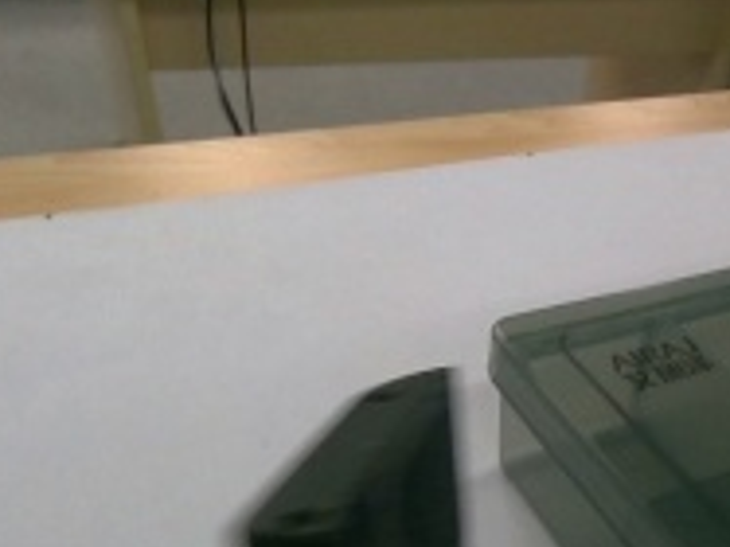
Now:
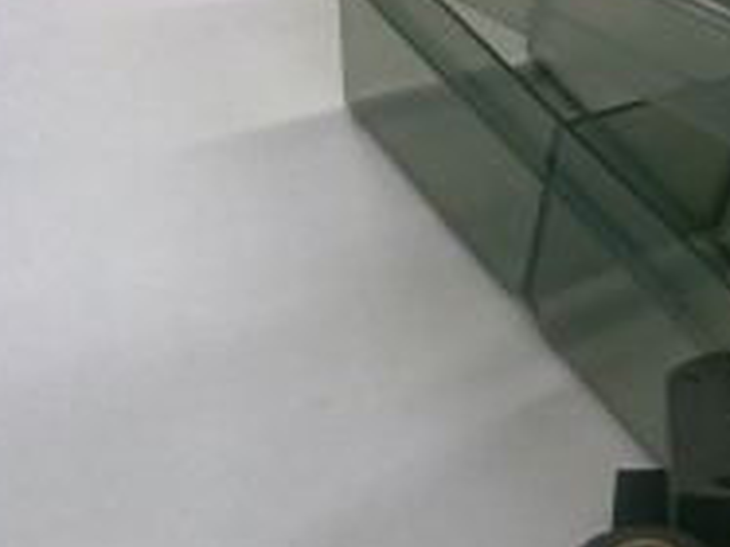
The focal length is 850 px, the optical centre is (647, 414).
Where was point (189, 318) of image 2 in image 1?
out of view
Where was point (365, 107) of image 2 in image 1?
[512, 464]
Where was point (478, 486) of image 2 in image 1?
out of view
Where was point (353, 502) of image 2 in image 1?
out of view
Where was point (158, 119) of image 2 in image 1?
hidden
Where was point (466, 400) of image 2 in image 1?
out of view
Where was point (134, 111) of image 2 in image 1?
hidden
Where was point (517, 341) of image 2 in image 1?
out of view
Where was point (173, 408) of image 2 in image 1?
out of view
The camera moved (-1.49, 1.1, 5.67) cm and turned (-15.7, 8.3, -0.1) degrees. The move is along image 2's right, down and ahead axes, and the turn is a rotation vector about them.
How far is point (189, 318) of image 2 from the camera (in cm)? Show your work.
Same point in image 1: out of view, so can't triangulate
Estimated depth ≈ 13.1 cm
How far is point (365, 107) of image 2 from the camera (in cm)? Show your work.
Same point in image 1: (512, 464)
Lens distortion: small
Without the rotation = (512, 464) rotated by (15.7, -8.3, 0.1) degrees = (377, 225)
Shift in y = 225 - 107 = 118 px
Pixels from centre = 225 - 414 = -189 px
Depth = (focal length × move down - pixels from centre × move ahead) / shift = (850 × 1.1 - (-189) × 5.67) / 118 = (935 - (-1071.63)) / 118 = 2006.63 / 118 = 17.0 cm
